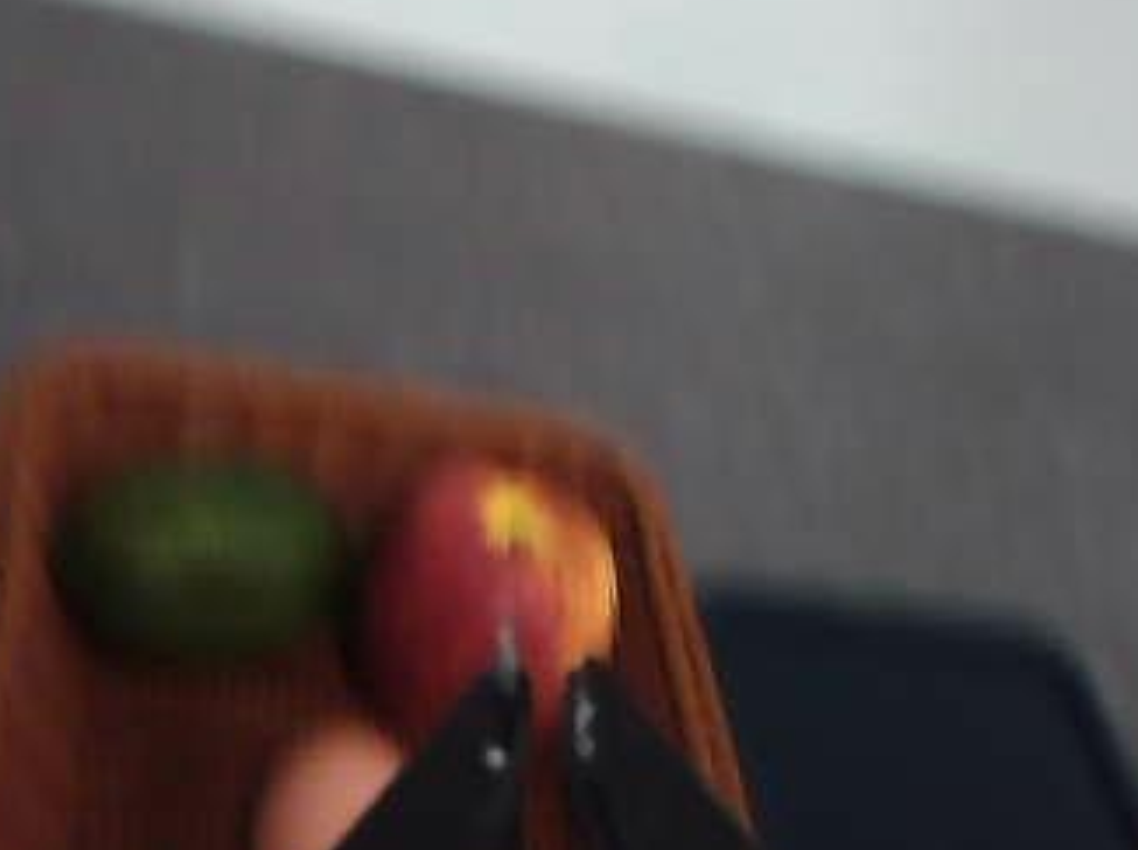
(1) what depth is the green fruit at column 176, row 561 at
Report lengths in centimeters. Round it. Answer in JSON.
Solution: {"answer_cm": 41}
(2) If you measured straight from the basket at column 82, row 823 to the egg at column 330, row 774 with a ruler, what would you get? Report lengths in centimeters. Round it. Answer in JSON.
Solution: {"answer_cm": 7}
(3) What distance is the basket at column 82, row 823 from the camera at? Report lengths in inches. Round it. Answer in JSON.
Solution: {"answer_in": 16}
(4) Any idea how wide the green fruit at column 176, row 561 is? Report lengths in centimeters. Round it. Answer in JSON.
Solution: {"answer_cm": 5}
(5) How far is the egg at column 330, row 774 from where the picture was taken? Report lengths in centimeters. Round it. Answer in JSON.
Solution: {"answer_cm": 40}
